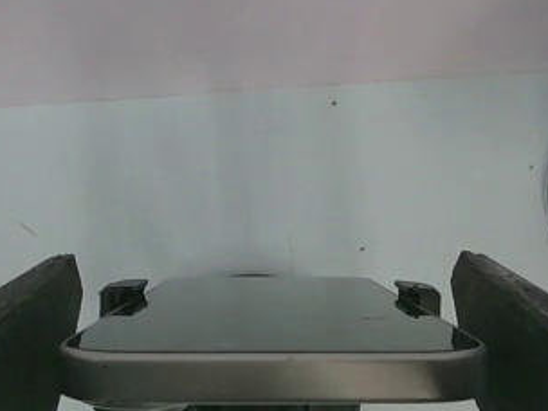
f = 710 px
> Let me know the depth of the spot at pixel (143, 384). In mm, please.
111 millimetres.
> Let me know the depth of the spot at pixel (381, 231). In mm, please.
403 millimetres.
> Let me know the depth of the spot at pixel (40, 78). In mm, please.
390 millimetres.
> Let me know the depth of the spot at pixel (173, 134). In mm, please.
419 millimetres.
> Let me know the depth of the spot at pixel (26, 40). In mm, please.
353 millimetres.
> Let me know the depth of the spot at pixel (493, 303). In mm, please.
124 millimetres.
